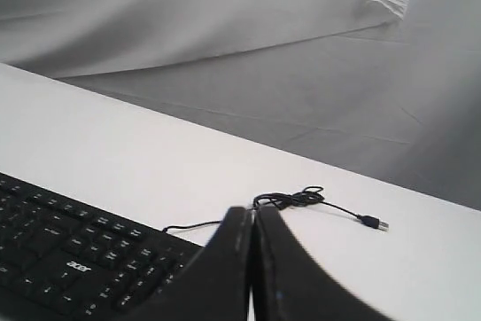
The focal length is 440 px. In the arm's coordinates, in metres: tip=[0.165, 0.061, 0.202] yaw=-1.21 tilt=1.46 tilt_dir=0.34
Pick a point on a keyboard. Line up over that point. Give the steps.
Keyboard: pixel (61, 266)
Spot straight below the gripper: below the image
Gap right in the image ≈ -0.125 m
Gap up in the image ≈ 0.193 m
Image right, in the arm's axes = (cos(yaw), sin(yaw)) = (cos(-1.21), sin(-1.21)) = (0.353, -0.936)
Image up, in the arm's axes = (-sin(yaw), cos(yaw)) = (0.936, 0.353)
Move = gap right * image right + gap up * image up = -0.125 * (0.353, -0.936) + 0.193 * (0.936, 0.353) = (0.137, 0.185) m
Target = tip + move = (0.165, 0.061) + (0.137, 0.185) = (0.302, 0.246) m
Length of the move = sqrt(0.137^2 + 0.185^2) = 0.230 m
Lined up before moving (within 0.02 m)? 0.230 >= 0.02, so no
